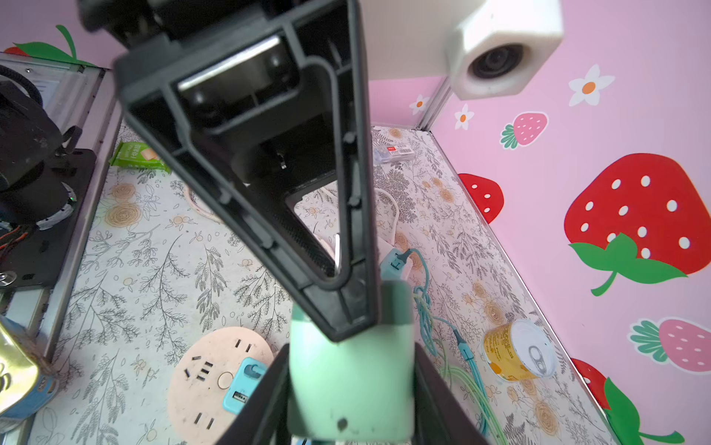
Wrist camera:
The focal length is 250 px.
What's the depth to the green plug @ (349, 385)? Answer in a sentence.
From the viewpoint of this photo, the green plug @ (349, 385) is 7.6 centimeters away.
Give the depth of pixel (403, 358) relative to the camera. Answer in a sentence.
The distance between the lens and pixel (403, 358) is 7.8 centimeters.
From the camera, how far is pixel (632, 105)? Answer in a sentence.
Pixel (632, 105) sits 39.7 centimeters from the camera.
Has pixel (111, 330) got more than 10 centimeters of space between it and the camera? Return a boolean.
True
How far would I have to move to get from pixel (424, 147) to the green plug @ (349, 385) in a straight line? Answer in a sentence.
The vector from pixel (424, 147) to the green plug @ (349, 385) has a length of 69.5 centimeters.
